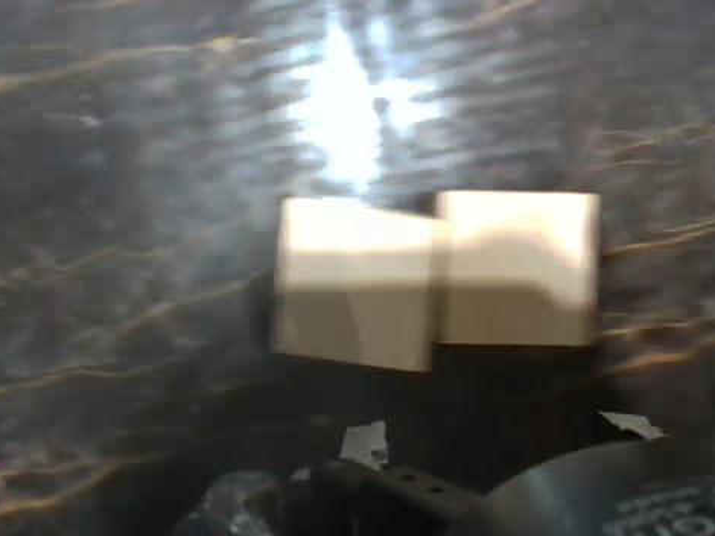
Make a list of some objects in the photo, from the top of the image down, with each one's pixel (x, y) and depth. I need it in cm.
- beige wooden block: [521, 267], 22.2 cm
- beige wooden block: [353, 280], 21.9 cm

